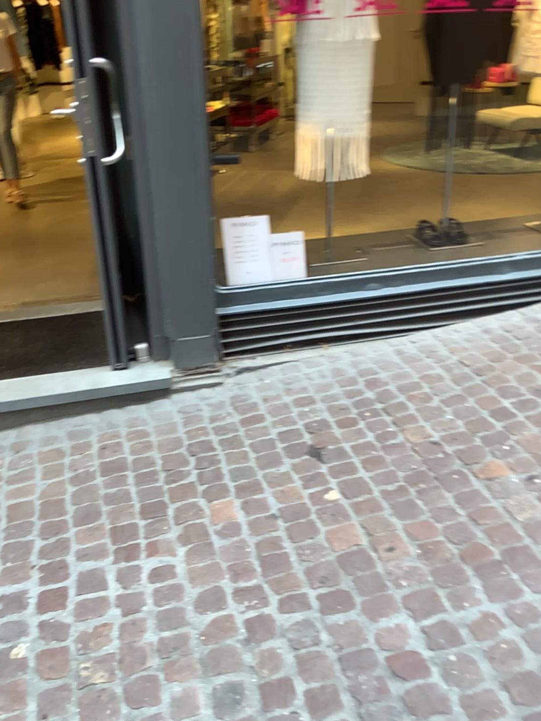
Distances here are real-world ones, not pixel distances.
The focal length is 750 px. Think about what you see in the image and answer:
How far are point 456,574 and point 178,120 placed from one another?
1.89m

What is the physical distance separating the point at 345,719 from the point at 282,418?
1.37 m

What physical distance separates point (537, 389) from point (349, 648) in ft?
4.72

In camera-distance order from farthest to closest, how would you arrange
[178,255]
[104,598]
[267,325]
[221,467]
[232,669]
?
1. [267,325]
2. [178,255]
3. [221,467]
4. [104,598]
5. [232,669]

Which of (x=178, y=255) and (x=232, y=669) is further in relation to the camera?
(x=178, y=255)

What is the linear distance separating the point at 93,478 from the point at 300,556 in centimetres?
87

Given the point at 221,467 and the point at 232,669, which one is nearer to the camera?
the point at 232,669

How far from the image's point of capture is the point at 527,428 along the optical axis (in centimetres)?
269

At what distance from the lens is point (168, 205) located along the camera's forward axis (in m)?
2.97

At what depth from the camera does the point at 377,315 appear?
354cm

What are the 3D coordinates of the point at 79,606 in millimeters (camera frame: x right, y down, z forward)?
(-545, 703, 2140)

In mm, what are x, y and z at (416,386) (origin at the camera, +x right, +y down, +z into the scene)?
(598, 106, 3069)

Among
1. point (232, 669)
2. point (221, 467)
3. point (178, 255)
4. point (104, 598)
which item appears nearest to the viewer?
point (232, 669)

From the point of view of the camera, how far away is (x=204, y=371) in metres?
3.30

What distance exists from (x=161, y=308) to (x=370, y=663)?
175 cm

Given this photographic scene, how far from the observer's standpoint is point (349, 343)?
137 inches

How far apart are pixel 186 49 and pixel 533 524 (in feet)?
6.69

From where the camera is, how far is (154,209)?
2975 mm

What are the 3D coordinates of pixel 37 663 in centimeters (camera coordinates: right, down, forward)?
(-61, 80, 197)

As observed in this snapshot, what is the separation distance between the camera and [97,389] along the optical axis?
10.4ft

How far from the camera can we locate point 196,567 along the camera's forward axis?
225 cm

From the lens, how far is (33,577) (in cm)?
226

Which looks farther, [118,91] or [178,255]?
[178,255]
